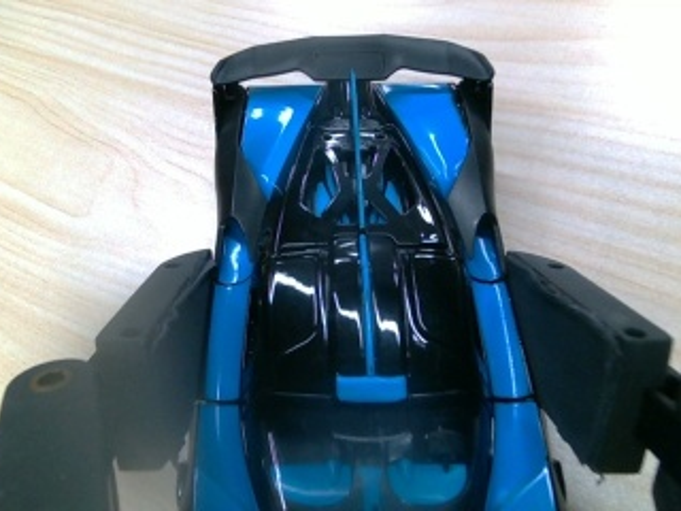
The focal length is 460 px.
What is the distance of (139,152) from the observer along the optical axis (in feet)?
0.52

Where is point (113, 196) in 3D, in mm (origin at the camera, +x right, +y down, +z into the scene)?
(-76, -20, 151)

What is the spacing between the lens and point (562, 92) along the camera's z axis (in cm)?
15.1

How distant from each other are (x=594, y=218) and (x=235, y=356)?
105 millimetres

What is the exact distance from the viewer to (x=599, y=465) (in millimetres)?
67

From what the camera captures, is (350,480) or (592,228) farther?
(592,228)

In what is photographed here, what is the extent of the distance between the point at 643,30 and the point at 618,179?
0.211 ft

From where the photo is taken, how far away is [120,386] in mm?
60

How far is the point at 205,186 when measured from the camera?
5.87 inches

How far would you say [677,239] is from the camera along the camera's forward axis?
0.12 metres

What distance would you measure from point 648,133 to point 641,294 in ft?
0.17

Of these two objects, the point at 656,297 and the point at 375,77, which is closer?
the point at 375,77

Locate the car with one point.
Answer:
(360,203)

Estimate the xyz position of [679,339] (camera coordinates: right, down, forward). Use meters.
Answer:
(0.079, 0.020, 0.112)

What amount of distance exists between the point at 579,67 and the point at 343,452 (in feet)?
0.48

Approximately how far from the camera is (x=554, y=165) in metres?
0.14

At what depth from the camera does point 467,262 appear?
8.2 centimetres

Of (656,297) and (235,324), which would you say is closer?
(235,324)
